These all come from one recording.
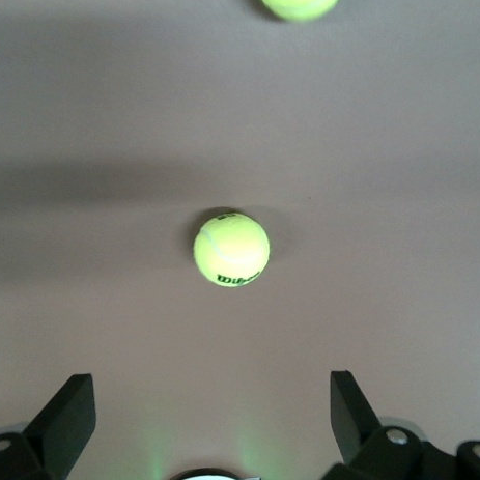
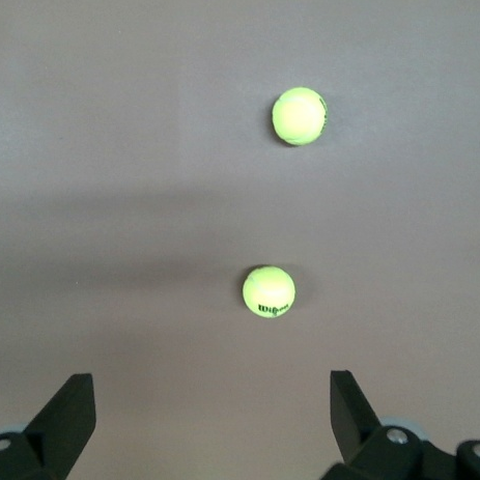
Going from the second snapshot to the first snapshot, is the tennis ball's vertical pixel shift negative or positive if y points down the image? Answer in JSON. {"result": "positive"}
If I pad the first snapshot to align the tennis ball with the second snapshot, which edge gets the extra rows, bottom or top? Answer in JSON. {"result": "bottom"}
